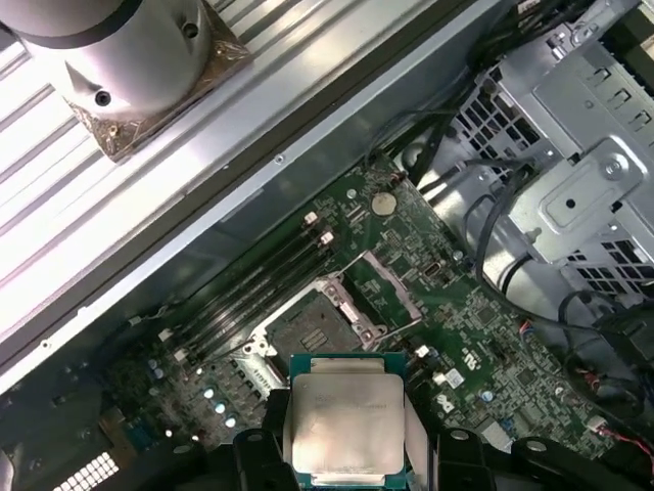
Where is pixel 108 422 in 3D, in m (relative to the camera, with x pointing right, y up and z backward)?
(-0.163, -0.131, -0.304)

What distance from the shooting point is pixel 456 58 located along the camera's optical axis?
274 millimetres

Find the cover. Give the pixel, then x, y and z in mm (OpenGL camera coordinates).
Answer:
(393, 287), at (57, -31, -332)

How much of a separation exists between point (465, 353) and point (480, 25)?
9.26 inches

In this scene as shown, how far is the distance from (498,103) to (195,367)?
29.9 cm

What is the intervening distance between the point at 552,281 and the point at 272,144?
279 millimetres

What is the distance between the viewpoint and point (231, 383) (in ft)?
1.057

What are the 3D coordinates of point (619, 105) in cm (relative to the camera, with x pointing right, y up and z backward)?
(18.9, 9.2, -25.6)

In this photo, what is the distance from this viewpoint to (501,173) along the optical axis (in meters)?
0.336

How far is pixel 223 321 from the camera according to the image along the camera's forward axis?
0.332m

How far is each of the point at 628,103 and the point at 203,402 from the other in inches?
14.63

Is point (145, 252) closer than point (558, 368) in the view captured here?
Yes

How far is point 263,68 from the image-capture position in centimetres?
37.1

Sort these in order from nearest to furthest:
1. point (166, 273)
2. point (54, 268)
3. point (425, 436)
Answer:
point (425, 436)
point (166, 273)
point (54, 268)

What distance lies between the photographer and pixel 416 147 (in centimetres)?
35.6

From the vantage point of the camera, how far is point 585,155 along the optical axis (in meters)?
0.255

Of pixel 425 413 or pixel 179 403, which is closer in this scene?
pixel 425 413

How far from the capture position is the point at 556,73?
0.258m
